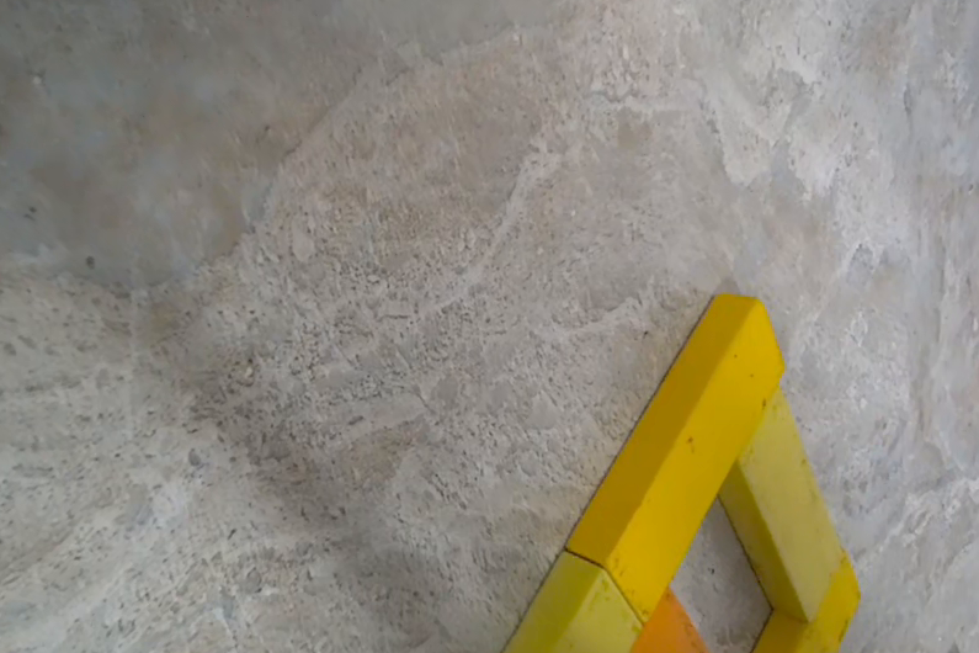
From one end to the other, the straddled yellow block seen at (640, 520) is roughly 3.4 inches.
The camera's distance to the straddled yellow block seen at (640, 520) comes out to 8.4 inches.
